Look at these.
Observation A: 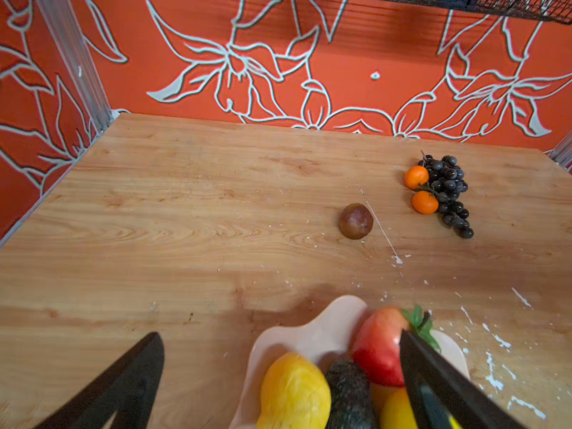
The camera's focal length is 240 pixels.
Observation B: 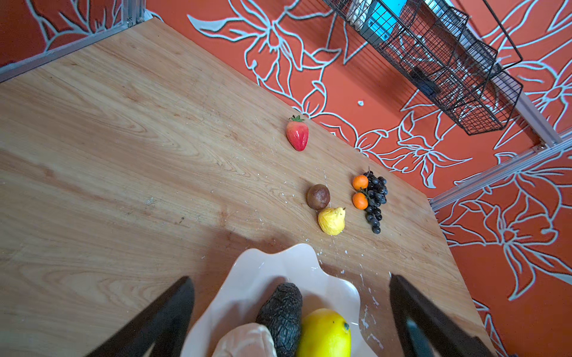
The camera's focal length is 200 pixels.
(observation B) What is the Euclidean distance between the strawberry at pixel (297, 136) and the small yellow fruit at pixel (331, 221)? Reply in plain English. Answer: The vector from the strawberry at pixel (297, 136) to the small yellow fruit at pixel (331, 221) has a length of 21.8 cm.
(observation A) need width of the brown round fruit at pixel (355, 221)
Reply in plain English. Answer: From the image, the width of the brown round fruit at pixel (355, 221) is estimated at 5.4 cm.
